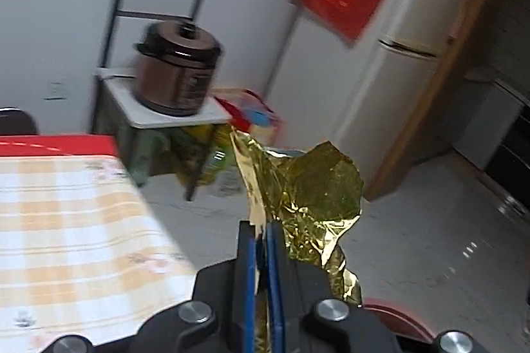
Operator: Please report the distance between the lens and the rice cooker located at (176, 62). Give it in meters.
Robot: approx. 1.181 meters
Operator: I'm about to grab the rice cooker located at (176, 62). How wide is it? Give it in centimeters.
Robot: approx. 25.2 centimeters
